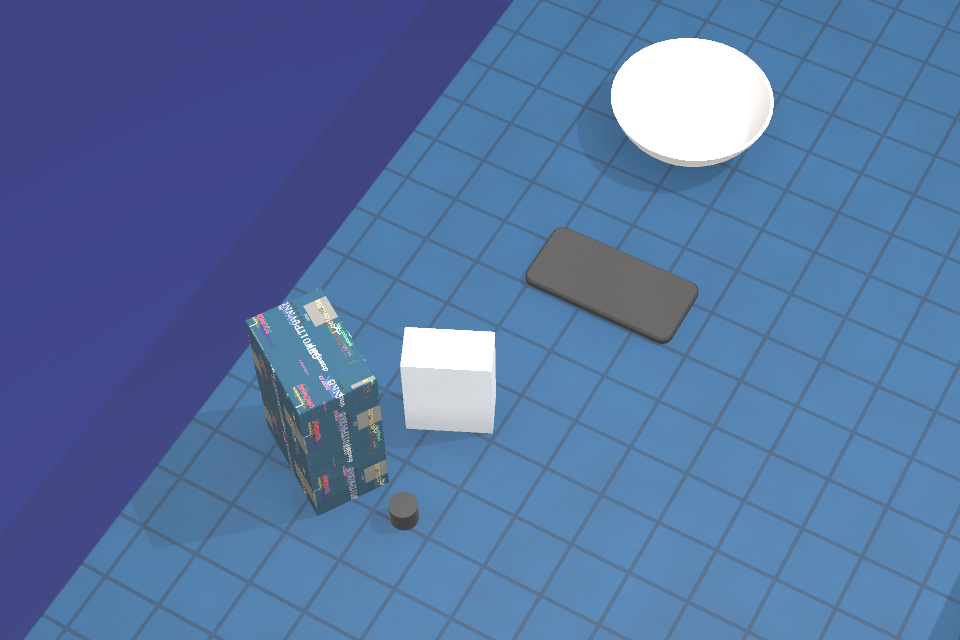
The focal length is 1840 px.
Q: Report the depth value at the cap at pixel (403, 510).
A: 146 cm
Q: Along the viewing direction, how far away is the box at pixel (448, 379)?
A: 145 cm
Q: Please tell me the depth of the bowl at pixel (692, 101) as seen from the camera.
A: 171 cm
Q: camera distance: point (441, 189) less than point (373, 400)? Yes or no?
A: no
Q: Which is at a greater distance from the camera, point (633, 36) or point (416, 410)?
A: point (633, 36)
